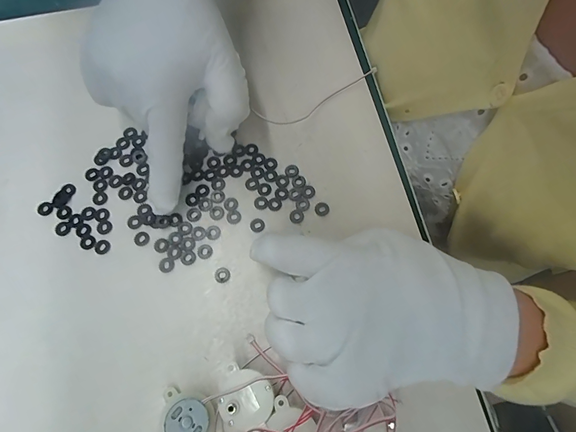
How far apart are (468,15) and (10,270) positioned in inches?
13.51

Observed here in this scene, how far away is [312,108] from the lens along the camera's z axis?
11.22 inches

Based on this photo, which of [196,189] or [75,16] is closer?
[196,189]

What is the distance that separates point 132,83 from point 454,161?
22.5 centimetres

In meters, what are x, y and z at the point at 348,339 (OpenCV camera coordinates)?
(0.031, 0.063, 0.178)

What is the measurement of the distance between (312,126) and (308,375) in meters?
0.184

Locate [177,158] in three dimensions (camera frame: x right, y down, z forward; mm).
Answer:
(-74, -38, 232)

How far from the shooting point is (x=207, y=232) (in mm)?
258

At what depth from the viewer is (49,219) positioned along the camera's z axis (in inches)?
10.11

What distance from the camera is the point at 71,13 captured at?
12.31 inches

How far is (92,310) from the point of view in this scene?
0.783 ft

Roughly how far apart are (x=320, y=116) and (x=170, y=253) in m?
0.160

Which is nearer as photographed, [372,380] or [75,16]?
[372,380]

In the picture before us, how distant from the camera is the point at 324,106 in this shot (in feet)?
0.939

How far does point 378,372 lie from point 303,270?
2.53 inches

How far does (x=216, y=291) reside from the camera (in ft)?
0.806

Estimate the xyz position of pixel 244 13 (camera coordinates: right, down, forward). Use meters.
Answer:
(-0.041, -0.191, 0.327)

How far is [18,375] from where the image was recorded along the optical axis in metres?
0.223

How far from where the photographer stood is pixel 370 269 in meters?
0.181

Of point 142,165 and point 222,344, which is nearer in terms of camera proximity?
point 222,344

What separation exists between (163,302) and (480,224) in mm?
242

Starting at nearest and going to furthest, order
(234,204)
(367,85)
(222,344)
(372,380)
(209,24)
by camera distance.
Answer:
(372,380)
(209,24)
(222,344)
(234,204)
(367,85)

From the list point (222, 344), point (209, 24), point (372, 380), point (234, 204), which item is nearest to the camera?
point (372, 380)
